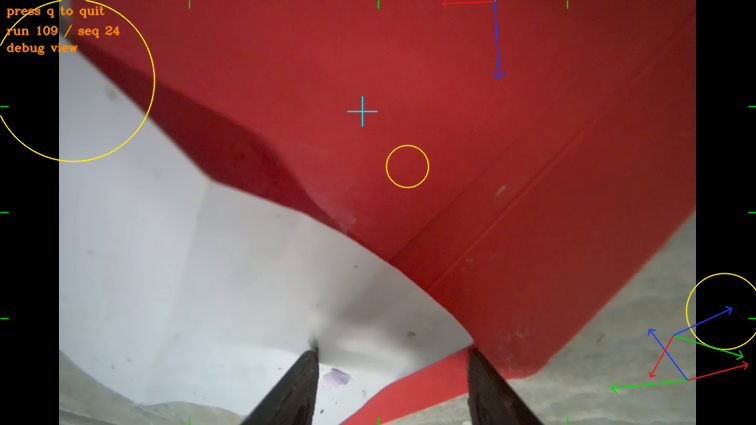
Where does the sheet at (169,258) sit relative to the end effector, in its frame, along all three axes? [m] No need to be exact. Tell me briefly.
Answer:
Looks like 0.07 meters left, 0.05 meters up and 0.00 meters forward.
